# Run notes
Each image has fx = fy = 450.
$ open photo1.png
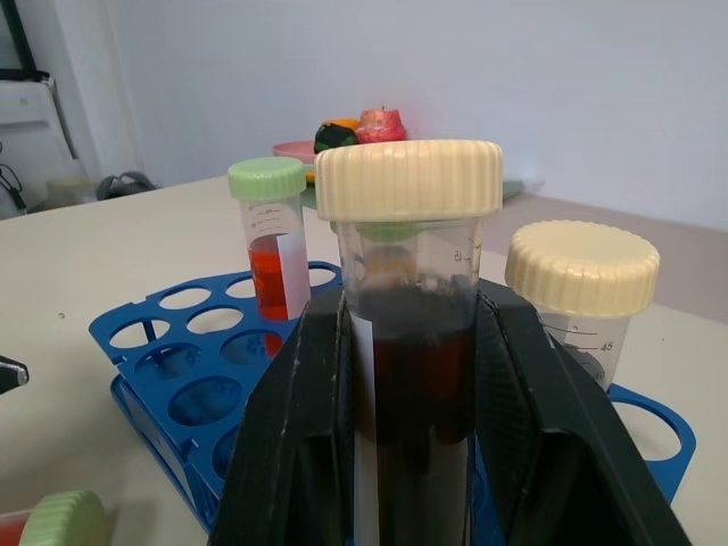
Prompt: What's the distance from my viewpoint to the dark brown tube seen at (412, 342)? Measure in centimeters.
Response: 7.4

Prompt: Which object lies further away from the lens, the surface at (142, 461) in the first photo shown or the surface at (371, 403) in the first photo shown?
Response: surface at (142, 461) in the first photo shown

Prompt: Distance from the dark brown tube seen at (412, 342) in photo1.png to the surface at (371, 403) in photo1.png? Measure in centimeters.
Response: 1.4

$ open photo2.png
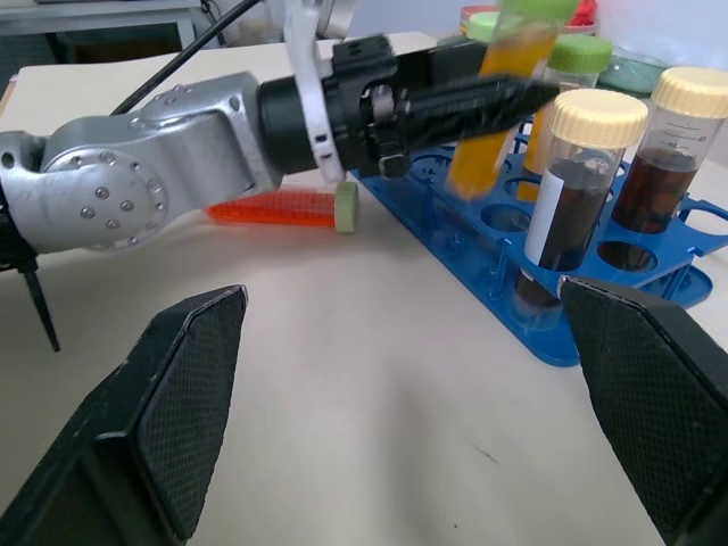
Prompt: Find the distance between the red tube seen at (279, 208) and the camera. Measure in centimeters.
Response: 30.6

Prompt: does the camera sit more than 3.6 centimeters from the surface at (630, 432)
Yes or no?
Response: Yes

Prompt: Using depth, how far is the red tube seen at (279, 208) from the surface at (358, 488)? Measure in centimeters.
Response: 19.2

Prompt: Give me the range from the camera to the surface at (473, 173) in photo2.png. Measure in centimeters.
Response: 25.0

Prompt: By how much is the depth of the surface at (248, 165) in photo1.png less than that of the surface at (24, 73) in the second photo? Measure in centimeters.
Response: 33.6

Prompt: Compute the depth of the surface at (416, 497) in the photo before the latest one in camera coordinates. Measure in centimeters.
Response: 8.3

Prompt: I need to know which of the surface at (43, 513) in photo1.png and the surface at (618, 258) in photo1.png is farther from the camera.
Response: surface at (43, 513) in photo1.png

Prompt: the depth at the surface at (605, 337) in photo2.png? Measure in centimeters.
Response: 8.3

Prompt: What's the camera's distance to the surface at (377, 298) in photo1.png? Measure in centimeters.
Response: 7.4

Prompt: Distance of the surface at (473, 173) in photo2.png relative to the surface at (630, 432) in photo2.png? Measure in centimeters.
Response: 19.5

